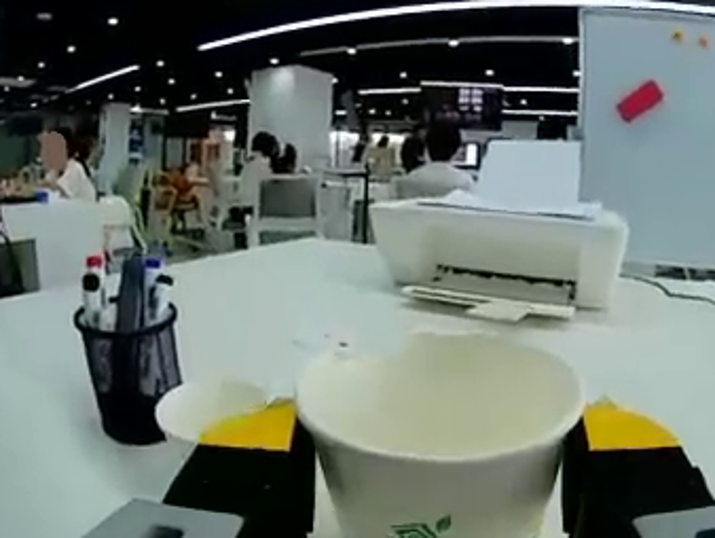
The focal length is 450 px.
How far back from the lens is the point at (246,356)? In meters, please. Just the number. 0.496
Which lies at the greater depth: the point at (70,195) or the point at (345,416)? point at (70,195)
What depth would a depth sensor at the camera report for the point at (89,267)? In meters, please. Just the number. 0.326
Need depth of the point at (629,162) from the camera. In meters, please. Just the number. 0.827
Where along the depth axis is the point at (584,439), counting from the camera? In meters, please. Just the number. 0.083
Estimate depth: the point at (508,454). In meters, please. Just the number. 0.078
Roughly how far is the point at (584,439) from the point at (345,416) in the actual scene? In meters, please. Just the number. 0.056
